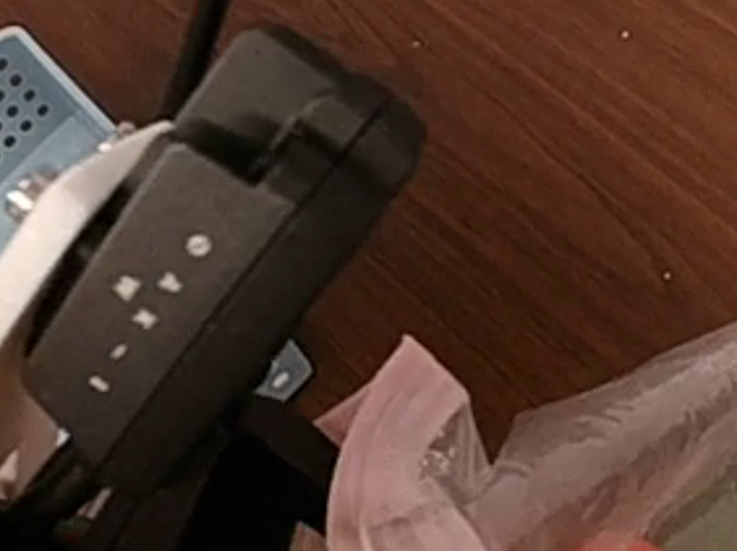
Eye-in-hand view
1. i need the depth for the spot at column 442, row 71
0.493 meters from the camera.
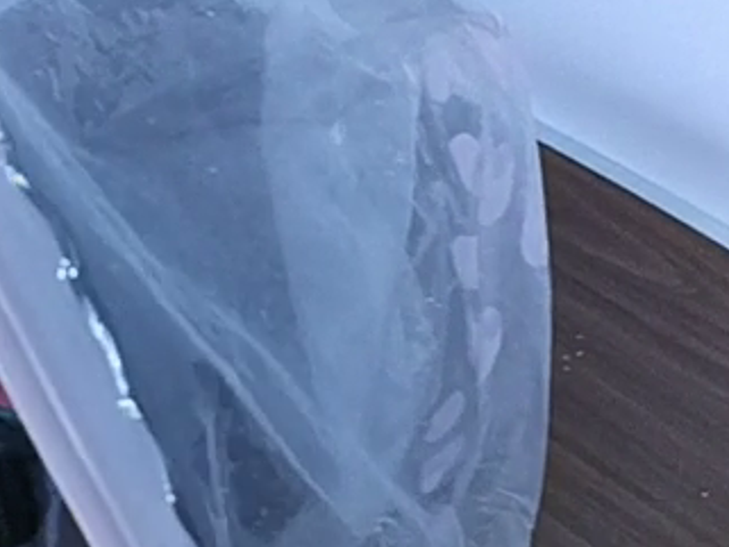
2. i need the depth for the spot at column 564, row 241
0.487 meters from the camera.
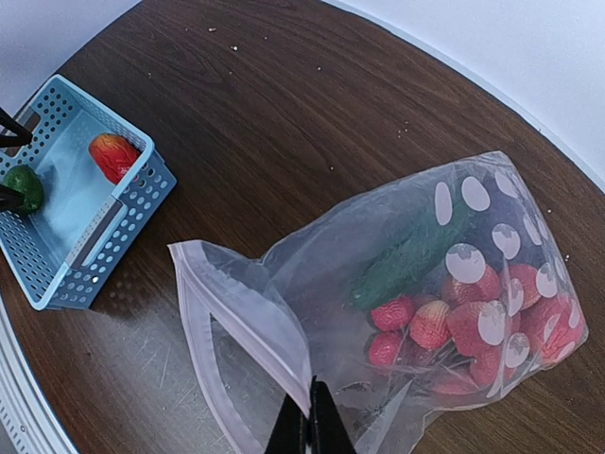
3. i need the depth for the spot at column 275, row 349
0.090 meters from the camera.
